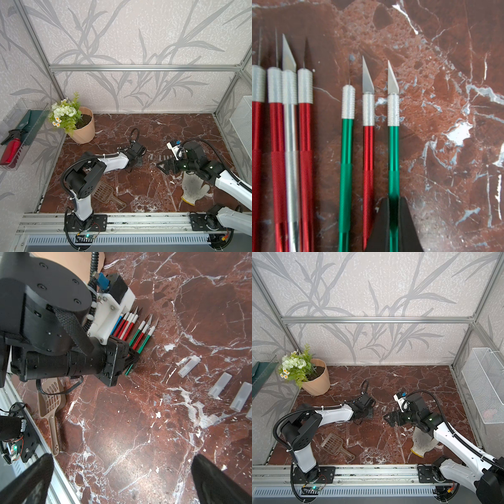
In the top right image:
Question: Report the depth value at the green carving knife at pixel (393,152). No need to be exact.
Answer: 4 inches

Question: What is the depth value of the spot at pixel (299,84)? No need to be exact.
Answer: 4 inches

Question: How much distance separates the camera from the spot at pixel (438,26)? No need to be exact.
Answer: 4 inches

Question: Give me the direct distance from the spot at pixel (265,75) to the green carving knife at pixel (393,152). No need to be exact.
Answer: 4 inches

Question: The spot at pixel (312,156) — depth? No need to be exact.
Answer: 4 inches

Question: Has the spot at pixel (265,75) got more than 6.2 inches of space between it and the camera? True or false?
Answer: false

